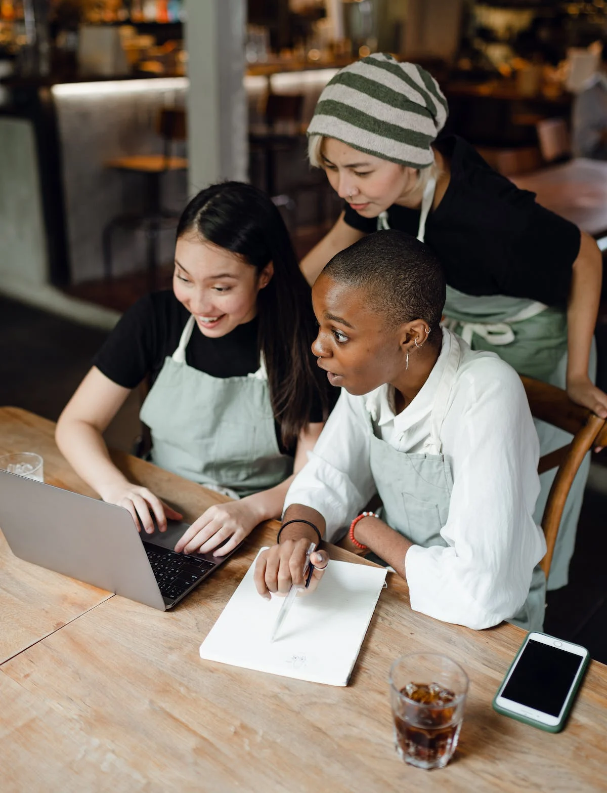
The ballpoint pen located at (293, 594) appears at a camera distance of 1.41 m.
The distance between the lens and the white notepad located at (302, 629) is 1.38 m.
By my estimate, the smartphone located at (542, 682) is 1.30 m from the camera.
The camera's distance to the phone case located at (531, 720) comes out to 1.25 m.
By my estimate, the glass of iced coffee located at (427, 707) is 1.19 m from the camera.
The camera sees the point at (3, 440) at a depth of 1.86 m.
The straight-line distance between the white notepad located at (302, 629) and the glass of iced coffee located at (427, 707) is 0.23 m.
